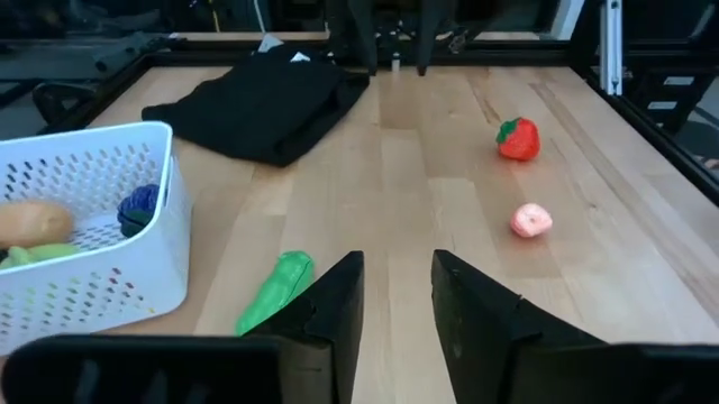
Which appears later when sweeping across the photo from right to left, the potato or the strawberry at pixel [518, 138]?
Answer: The potato.
If this photo were mirrored horizontally, on which side of the green pod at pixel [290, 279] would the gripper appear, left or right?
Answer: Left.
Would a coin placed midway between the potato and the green pod be on the left of the green pod in the photo?
Answer: Yes.
After mirroring the image top-to-bottom, on which side of the gripper, right or left, would the strawberry at pixel [518, 138] sit?
Answer: Right.
Would a line sliding down from the top of the photo reach the potato before the strawberry at pixel [518, 138]?
Answer: No.
